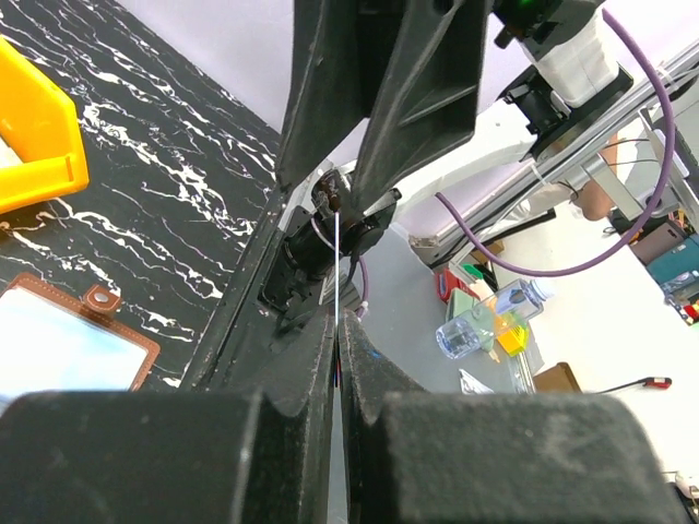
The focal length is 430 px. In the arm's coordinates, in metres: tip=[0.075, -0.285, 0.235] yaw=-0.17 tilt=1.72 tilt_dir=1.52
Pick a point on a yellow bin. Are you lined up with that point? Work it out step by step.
Yellow bin: at (39, 128)
Where the gripper would land if it went straight down: (101, 510)
Error right in the image ≈ -0.166 m
Error up in the image ≈ 0.220 m
Image right, in the arm's axes = (cos(yaw), sin(yaw)) = (cos(-0.17), sin(-0.17)) = (0.986, -0.169)
Image up, in the arm's axes = (-sin(yaw), cos(yaw)) = (0.169, 0.986)
Move = error right · image right + error up · image up = -0.166 · (0.986, -0.169) + 0.220 · (0.169, 0.986) = (-0.126, 0.245) m
Goal = tip + move = (0.075, -0.285) + (-0.126, 0.245) = (-0.051, -0.040) m
Length of the move = √((-0.126)² + 0.245²) = 0.276 m
Lined up (within 0.02 m)? 0.276 ≥ 0.02, so no
